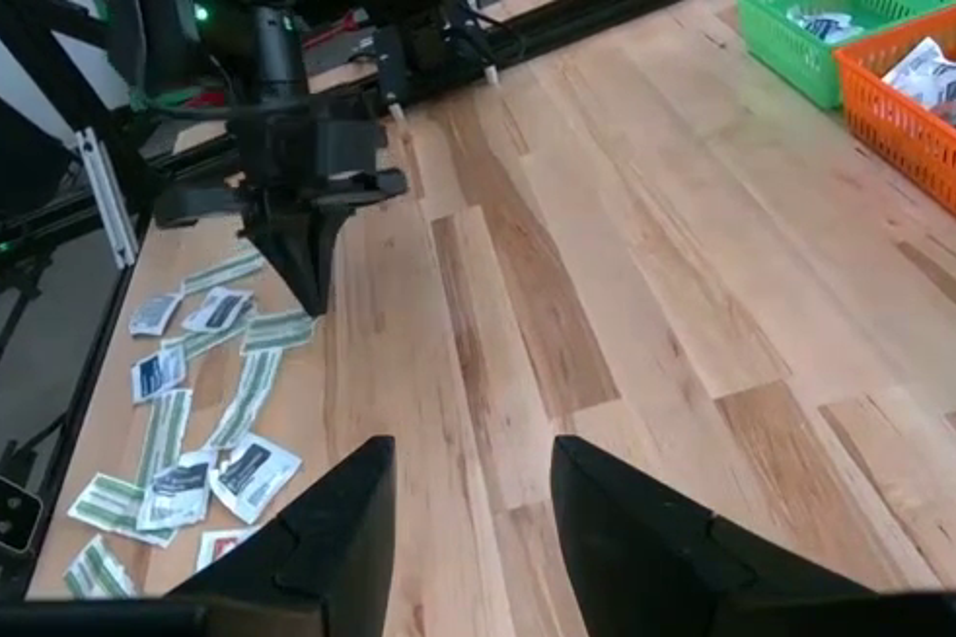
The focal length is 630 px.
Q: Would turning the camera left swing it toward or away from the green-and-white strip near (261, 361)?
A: toward
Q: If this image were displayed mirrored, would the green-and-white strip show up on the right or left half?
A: right
